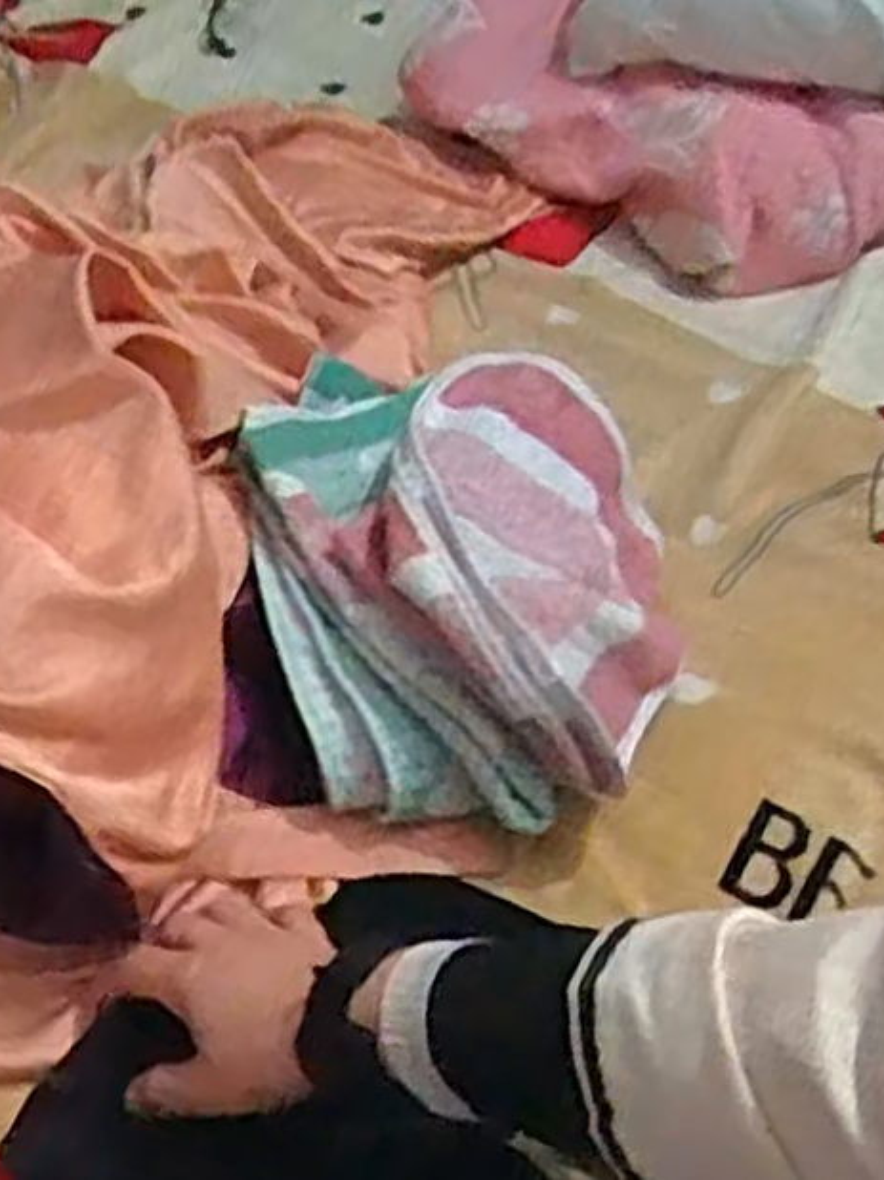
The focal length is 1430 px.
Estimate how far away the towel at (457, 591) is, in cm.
72.7
